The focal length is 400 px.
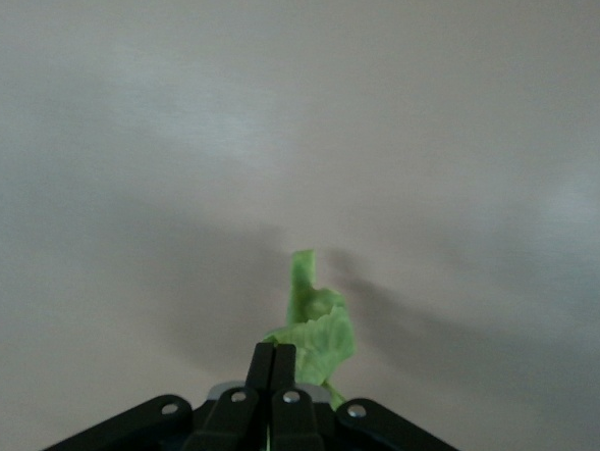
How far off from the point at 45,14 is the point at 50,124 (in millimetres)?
85

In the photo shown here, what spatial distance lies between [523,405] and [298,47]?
0.307m

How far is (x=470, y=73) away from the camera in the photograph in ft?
0.879

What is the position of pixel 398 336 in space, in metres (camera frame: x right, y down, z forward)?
(0.074, 0.083, 0.294)

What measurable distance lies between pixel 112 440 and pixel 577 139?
1.002 feet

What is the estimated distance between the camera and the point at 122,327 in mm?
328

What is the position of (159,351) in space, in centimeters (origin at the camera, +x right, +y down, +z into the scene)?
(-11.7, 10.4, 32.5)

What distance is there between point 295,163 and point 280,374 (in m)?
0.186

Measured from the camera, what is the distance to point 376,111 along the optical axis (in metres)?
0.280

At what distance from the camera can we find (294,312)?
244 mm

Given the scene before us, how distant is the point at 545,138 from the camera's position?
0.265 metres

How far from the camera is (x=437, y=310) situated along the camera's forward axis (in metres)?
0.288

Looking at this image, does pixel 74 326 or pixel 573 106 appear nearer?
pixel 573 106

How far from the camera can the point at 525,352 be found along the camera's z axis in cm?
28.2

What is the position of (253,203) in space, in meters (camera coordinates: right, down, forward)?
(-0.036, -0.017, 0.300)

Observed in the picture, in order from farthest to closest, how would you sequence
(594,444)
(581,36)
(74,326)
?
(74,326) → (594,444) → (581,36)

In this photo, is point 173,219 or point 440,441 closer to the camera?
point 440,441

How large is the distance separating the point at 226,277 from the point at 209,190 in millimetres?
69

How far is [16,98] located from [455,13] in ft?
1.128

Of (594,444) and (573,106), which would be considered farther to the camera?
(594,444)

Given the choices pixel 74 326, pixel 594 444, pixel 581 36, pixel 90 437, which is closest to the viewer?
pixel 90 437

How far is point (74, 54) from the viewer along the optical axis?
1.015 feet

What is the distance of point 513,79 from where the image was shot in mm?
264
